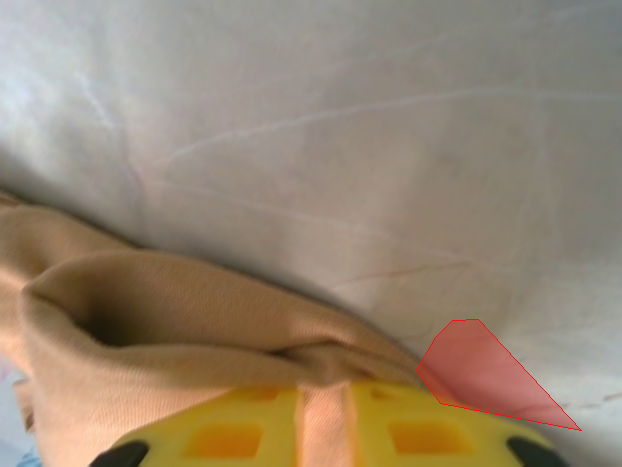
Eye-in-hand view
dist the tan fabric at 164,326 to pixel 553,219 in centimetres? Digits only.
6.7

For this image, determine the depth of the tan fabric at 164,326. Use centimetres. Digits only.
8.4

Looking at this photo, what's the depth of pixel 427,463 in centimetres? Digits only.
5.9

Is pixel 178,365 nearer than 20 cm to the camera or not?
Yes.

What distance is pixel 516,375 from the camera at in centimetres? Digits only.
7.8

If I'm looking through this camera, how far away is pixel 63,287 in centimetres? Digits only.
8.2

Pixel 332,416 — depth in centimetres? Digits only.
8.7

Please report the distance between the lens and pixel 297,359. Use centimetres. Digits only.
8.3

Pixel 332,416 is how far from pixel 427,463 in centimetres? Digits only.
3.0

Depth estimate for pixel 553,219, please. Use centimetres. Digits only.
5.3

